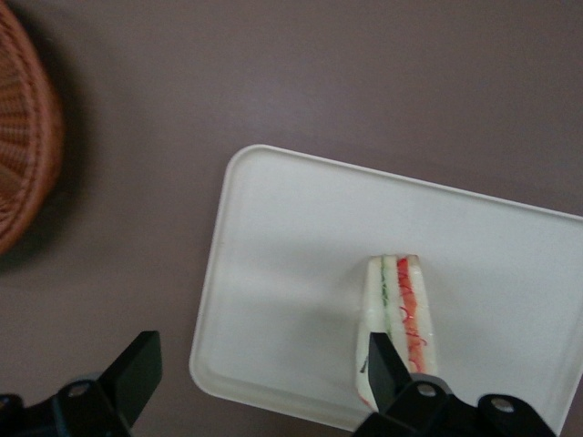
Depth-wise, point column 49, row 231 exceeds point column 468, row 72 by forty-nine millimetres.
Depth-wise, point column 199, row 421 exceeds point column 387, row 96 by fifty-eight millimetres.
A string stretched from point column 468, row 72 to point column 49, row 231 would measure four hundred forty-three millimetres.
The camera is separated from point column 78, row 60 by three hundred forty-three millimetres.
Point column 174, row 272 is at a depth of three hundred sixty-six millimetres.
